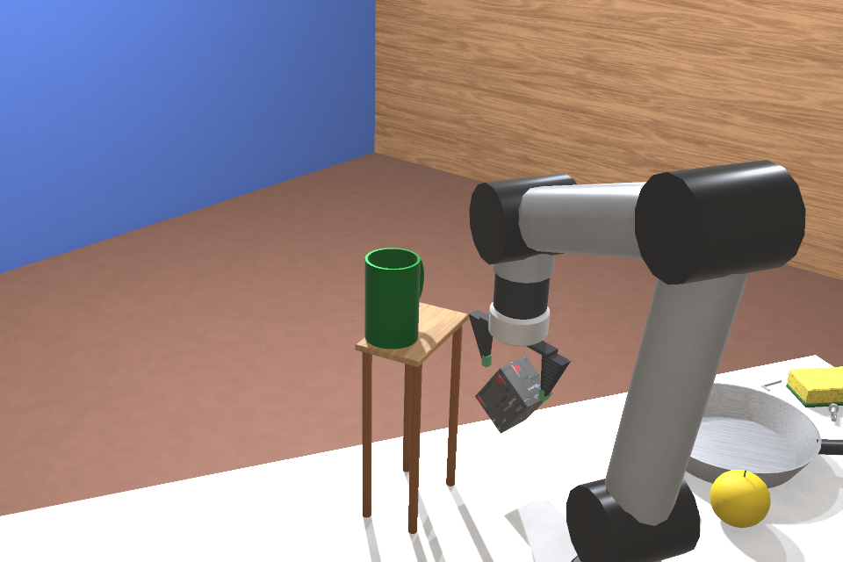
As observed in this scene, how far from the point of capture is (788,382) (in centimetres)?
160.2

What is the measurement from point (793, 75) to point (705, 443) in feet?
9.557

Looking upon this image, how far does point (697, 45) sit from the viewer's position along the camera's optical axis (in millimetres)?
4144

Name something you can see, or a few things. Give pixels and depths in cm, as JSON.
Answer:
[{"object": "box", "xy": [511, 394], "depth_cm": 129.1}]

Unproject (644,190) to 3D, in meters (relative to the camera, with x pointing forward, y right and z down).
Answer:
(0.886, 0.204, -0.082)

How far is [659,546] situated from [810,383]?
0.641 m

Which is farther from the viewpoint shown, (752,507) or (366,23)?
(366,23)

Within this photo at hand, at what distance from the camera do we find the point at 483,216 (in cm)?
119.3

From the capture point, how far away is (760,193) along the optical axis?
33.17 inches

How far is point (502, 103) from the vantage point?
487.0 centimetres

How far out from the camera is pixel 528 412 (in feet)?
4.319

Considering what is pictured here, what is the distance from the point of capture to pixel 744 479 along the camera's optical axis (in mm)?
1258

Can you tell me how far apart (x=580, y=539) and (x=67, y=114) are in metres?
3.414

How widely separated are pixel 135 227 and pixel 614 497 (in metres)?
3.673

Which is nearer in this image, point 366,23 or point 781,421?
point 781,421

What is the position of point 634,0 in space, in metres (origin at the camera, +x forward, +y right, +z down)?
(4.261, 0.933, -1.230)

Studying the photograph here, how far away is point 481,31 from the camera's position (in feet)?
15.798
